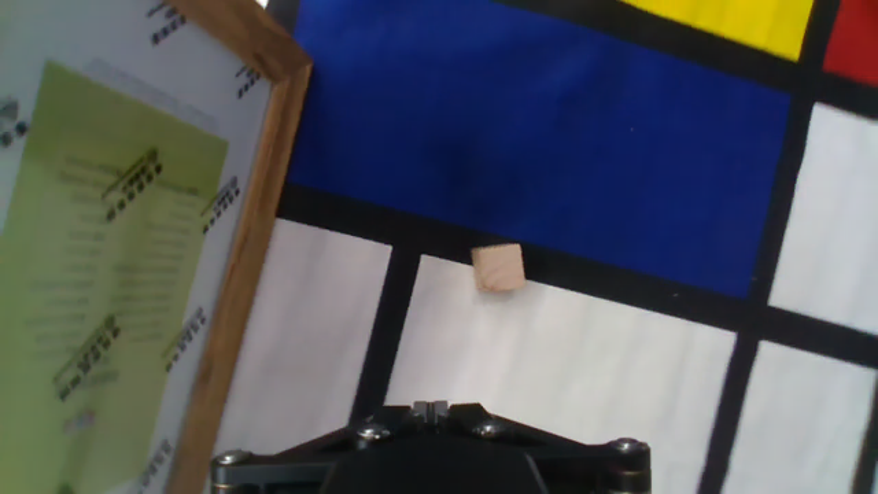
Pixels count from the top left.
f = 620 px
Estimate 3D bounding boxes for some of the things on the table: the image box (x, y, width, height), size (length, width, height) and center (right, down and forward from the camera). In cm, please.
1. small wooden cube: [472, 244, 53, 48]; [3.0, 3.0, 2.6]; [4.0, 1.4, 42.6] cm

